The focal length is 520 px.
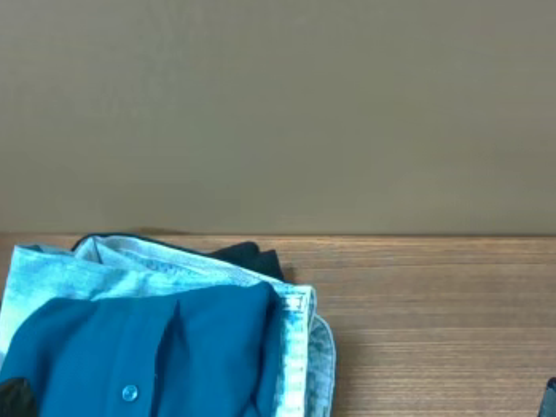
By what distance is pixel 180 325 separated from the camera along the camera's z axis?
364 millimetres

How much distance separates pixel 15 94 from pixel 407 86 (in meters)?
0.313

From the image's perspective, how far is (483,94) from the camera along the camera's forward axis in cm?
37.1

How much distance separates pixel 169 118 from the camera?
1.406 ft

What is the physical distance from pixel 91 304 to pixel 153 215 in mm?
161

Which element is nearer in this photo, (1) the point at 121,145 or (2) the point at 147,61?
(2) the point at 147,61

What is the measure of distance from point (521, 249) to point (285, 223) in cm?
23.2

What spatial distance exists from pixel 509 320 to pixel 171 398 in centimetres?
29.7

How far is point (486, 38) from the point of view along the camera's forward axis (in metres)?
0.334

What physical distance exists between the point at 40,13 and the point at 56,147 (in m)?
0.142

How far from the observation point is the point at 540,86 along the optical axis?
35.9cm

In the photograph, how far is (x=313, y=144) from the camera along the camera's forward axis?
0.433 meters

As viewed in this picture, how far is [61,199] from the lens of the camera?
54.1cm

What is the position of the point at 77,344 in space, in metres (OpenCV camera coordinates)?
(-0.146, 0.099, 0.378)

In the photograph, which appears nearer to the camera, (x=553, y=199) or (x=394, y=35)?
(x=394, y=35)

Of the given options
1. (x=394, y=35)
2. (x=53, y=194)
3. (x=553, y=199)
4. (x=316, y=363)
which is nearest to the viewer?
(x=394, y=35)

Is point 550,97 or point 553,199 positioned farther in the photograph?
point 553,199

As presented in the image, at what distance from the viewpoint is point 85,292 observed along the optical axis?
422mm

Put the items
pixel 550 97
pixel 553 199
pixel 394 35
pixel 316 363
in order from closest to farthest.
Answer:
pixel 394 35 < pixel 550 97 < pixel 316 363 < pixel 553 199

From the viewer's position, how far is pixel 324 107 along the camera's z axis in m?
0.399

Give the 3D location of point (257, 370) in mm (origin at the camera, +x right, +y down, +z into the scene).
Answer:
(-14, 112, 355)

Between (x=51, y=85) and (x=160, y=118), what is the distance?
86 mm

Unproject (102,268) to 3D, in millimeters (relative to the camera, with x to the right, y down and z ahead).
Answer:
(-148, 51, 440)
